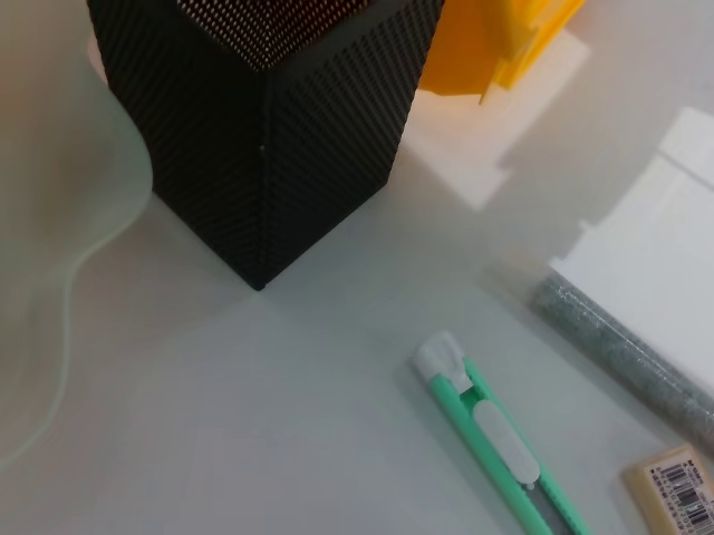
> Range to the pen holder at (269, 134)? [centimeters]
The pen holder at (269, 134) sits about 16.7 centimeters away.
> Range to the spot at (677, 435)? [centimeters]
The spot at (677, 435) sits about 23.7 centimeters away.
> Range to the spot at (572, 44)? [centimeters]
The spot at (572, 44) sits about 32.0 centimeters away.
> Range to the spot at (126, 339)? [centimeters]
The spot at (126, 339) sits about 23.1 centimeters away.
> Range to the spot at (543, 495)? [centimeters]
The spot at (543, 495) sits about 21.9 centimeters away.
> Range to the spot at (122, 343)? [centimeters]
The spot at (122, 343) sits about 23.0 centimeters away.
